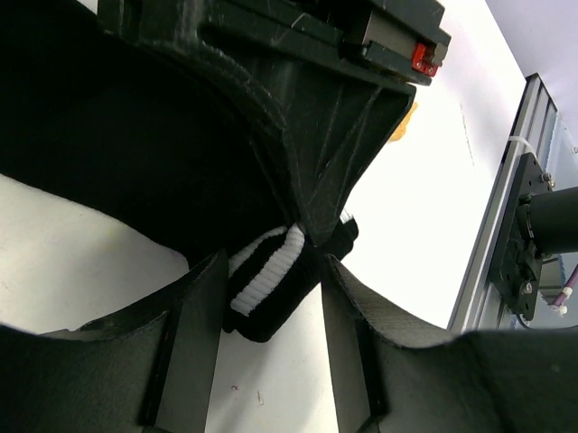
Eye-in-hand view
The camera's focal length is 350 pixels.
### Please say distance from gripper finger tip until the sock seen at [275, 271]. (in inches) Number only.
0.3

